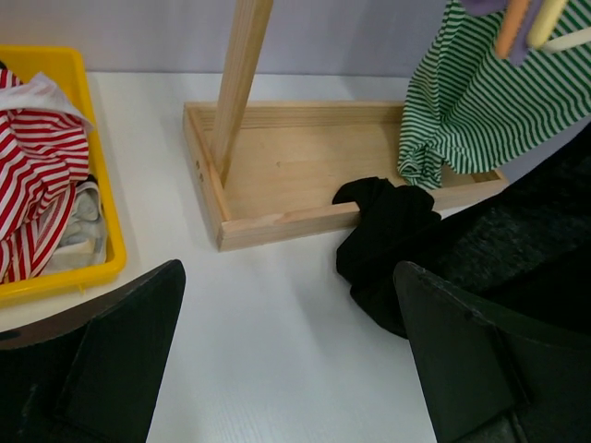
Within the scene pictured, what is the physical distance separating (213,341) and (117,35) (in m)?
0.492

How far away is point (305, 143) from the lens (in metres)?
0.642

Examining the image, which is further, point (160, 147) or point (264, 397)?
point (160, 147)

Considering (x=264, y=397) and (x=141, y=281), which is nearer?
(x=141, y=281)

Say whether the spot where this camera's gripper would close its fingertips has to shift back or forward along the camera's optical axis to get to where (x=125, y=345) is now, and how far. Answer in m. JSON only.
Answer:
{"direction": "back", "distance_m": 0.053}

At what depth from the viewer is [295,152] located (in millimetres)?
623

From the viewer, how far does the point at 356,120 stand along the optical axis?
710mm

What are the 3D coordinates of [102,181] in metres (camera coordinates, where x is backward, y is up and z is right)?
(-0.419, 0.051, -0.227)

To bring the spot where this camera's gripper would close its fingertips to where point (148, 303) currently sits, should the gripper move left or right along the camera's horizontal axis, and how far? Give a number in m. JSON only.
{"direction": "left", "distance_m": 0.044}

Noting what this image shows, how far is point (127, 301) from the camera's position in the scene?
0.098m

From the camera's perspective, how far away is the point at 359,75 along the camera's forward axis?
0.838 m

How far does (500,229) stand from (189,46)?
0.580 m

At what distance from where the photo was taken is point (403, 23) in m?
0.758

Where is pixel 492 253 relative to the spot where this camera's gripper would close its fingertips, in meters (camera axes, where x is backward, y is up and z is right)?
(-0.137, -0.003, 0.159)

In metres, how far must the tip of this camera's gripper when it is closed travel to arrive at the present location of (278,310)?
0.329

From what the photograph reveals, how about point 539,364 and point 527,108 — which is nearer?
point 539,364

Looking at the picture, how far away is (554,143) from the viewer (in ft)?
2.349

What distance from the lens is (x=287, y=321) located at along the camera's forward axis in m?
0.460

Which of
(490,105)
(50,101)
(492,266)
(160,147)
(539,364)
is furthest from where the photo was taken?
(490,105)

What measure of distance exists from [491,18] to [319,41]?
1.032 ft

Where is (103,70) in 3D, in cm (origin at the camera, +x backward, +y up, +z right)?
(-59.9, 26.0, -32.5)

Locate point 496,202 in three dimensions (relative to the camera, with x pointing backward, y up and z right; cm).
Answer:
(-28.1, 1.8, 15.7)

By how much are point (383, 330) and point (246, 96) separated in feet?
1.147

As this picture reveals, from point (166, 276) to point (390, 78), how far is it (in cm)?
87.9

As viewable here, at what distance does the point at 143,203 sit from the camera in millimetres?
489

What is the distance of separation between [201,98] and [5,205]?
395mm

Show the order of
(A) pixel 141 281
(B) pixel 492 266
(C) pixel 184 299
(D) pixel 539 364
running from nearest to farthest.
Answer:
(D) pixel 539 364
(A) pixel 141 281
(B) pixel 492 266
(C) pixel 184 299
